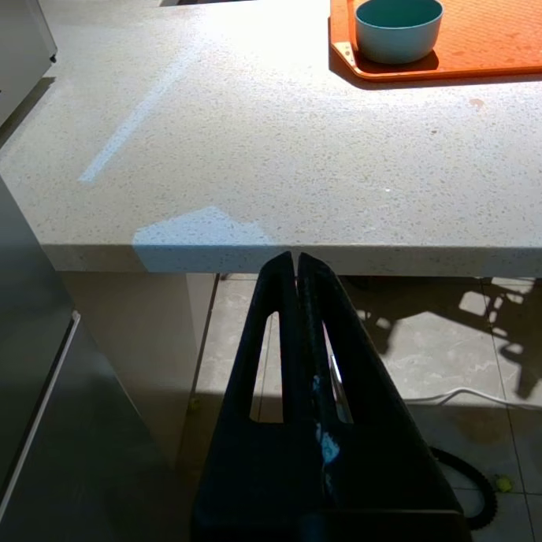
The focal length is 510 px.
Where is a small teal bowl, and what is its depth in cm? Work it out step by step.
Location: (395, 40)
Edge pixels: (356, 32), (438, 32)
Size in the image = 438 - 356 = 82 px
Actual size ≈ 10.0 cm
Distance from the camera = focal length · actual size / size in the image = 510 · 10.0 / 82 = 62.2 cm
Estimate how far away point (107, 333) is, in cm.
72.7
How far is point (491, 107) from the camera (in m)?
0.576
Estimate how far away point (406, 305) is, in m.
1.403
